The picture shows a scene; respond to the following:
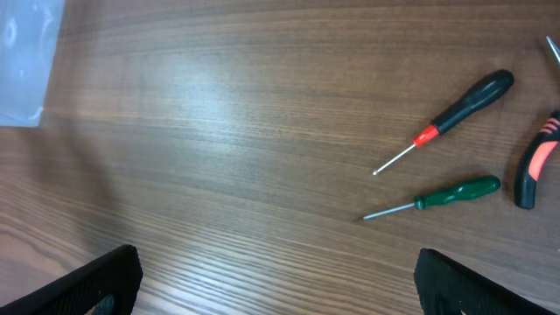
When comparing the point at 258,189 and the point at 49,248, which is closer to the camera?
the point at 258,189

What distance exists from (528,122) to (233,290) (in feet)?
1.19

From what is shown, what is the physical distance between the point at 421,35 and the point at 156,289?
0.46 m

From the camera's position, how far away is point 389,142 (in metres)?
0.30

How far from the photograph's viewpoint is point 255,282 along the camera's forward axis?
1.130ft

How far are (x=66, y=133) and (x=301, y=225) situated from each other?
412mm

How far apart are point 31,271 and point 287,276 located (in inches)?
18.15

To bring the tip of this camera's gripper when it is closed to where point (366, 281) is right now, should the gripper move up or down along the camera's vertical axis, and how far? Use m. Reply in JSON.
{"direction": "down", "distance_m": 0.099}

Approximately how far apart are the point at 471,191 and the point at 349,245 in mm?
129

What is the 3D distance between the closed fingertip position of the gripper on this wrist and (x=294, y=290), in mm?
264

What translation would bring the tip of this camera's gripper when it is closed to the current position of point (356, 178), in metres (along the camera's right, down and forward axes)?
(0.086, -0.011, 0.214)

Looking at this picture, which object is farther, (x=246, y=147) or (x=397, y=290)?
(x=246, y=147)

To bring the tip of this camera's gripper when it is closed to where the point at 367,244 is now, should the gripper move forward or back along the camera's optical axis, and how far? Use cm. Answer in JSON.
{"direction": "forward", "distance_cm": 20.8}

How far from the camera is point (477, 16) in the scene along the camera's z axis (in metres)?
0.28

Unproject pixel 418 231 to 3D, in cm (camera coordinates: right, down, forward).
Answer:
(14.4, 7.6, 28.7)

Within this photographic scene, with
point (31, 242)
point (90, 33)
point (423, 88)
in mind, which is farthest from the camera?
point (31, 242)

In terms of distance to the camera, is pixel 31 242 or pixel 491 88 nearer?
pixel 491 88

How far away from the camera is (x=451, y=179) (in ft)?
0.91

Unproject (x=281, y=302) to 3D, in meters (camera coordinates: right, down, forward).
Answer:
(0.005, 0.172, 0.333)

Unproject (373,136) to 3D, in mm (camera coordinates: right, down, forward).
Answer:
(103, -21, 304)

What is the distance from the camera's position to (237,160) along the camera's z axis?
357 millimetres

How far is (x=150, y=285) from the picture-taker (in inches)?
15.60

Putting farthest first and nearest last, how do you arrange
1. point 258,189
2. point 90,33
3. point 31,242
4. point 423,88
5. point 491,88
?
point 31,242 > point 90,33 > point 258,189 > point 423,88 > point 491,88

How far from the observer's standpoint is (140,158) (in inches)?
16.07

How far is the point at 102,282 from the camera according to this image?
0.07 meters

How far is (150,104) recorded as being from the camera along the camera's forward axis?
405 mm

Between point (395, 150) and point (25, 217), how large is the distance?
0.60 m
